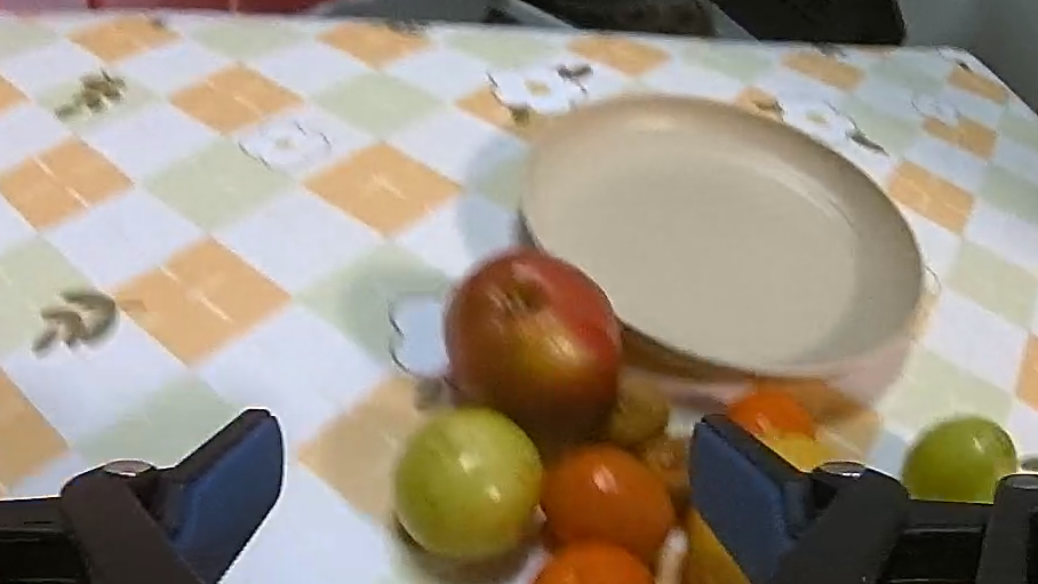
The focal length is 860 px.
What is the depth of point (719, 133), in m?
0.448
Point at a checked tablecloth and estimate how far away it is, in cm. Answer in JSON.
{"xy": [40, 231], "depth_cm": 34.9}
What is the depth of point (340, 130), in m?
0.436
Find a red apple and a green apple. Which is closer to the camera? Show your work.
Red apple: at (531, 346), depth ≈ 26.9 cm
Green apple: at (468, 481), depth ≈ 24.4 cm
Compare the depths: 24.4 < 26.9
Closer: green apple
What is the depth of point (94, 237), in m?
0.352
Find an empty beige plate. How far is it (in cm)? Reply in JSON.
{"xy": [718, 231], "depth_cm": 40.1}
